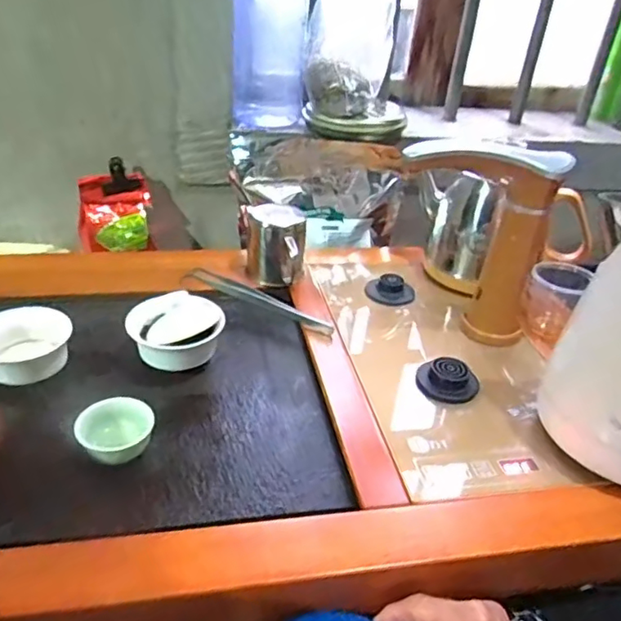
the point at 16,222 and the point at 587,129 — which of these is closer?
the point at 16,222

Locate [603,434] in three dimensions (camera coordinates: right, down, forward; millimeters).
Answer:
(216, 92, 427)

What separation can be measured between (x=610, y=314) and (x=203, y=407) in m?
0.33

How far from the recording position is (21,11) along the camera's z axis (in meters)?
0.70

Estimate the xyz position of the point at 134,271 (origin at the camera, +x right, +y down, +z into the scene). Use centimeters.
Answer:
(-21.4, -4.6, 69.5)

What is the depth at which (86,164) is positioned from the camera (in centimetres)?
78.6

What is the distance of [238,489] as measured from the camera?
0.42 metres

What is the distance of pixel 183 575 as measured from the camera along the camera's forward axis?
1.124 feet

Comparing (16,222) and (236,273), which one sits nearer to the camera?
(236,273)

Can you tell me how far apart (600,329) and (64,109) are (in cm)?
68.6

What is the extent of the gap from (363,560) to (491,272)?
331mm

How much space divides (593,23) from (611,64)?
107mm

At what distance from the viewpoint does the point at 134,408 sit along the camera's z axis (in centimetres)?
44.5

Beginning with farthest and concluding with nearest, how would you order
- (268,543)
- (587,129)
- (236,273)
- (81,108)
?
(587,129) > (81,108) > (236,273) > (268,543)

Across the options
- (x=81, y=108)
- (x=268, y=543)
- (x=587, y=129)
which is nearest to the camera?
(x=268, y=543)

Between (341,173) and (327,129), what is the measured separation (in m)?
0.07

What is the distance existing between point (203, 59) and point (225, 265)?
11.01 inches

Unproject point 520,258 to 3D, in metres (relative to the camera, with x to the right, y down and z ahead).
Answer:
(0.202, -0.049, 0.563)

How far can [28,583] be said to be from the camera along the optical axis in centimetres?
32.7

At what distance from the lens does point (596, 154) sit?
907 mm

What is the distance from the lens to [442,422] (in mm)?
478

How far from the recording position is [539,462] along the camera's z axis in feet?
1.50

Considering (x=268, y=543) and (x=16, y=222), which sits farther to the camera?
(x=16, y=222)
